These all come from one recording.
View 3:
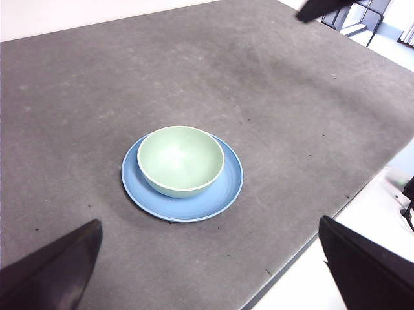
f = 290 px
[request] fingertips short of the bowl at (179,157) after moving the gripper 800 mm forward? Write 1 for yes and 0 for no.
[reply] 0
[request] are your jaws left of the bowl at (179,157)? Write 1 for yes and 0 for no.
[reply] 0
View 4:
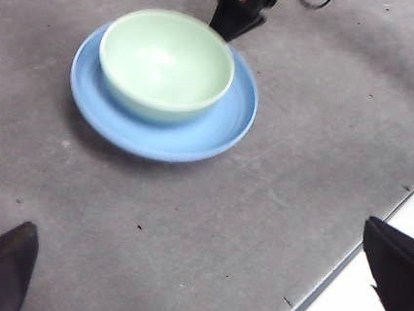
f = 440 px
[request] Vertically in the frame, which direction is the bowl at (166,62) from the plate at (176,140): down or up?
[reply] up
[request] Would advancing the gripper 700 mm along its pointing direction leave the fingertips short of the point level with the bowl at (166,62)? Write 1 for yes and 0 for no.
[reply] 0
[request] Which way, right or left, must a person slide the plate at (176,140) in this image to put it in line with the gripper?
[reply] right
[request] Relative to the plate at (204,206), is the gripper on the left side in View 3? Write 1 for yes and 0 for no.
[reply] 0
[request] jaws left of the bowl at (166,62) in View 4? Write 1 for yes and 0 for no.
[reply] 0
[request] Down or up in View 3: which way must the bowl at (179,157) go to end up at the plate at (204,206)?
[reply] down
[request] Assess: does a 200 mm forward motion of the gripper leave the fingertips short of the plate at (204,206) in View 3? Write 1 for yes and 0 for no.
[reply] 1
